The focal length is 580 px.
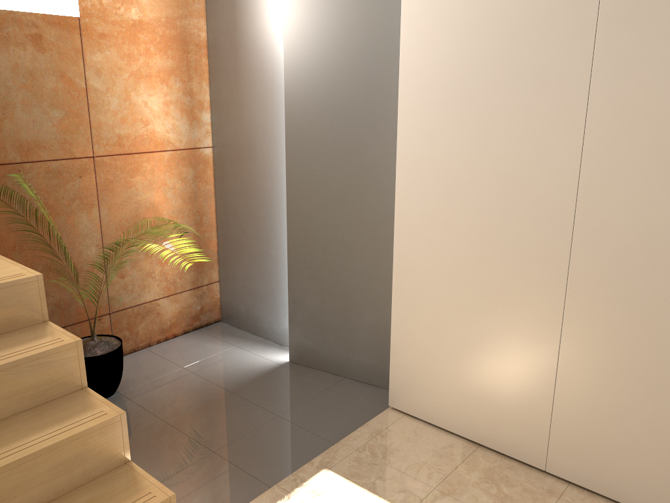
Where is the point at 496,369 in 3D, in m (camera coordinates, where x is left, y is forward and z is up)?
(-0.69, 2.47, -0.50)

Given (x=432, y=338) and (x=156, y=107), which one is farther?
(x=156, y=107)

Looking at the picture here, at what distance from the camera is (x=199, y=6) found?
352 centimetres

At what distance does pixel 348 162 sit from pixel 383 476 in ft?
4.94

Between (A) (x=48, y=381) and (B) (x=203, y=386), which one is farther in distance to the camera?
(B) (x=203, y=386)

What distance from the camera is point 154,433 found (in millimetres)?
2749

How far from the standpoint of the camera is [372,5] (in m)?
2.71

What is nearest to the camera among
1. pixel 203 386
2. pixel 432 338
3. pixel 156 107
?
pixel 432 338

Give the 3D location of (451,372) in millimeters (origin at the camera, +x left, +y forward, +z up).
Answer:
(-526, 2628, -550)

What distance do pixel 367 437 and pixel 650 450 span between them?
45.3 inches

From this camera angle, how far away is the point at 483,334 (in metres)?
2.48

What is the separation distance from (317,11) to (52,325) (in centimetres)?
189

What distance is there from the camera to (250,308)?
3845 mm

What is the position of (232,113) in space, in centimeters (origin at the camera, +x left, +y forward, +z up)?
(63, 357, 85)

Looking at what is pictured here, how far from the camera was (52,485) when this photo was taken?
1717 millimetres

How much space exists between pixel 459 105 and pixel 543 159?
0.41 meters

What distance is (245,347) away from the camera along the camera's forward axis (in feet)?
12.1

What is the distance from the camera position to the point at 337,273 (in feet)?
10.4

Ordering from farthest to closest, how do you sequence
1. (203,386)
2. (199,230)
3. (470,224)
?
(199,230) → (203,386) → (470,224)

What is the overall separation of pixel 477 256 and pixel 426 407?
2.66 feet

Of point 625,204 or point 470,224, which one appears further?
point 470,224

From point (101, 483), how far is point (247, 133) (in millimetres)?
2247

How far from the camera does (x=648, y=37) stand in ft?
6.12
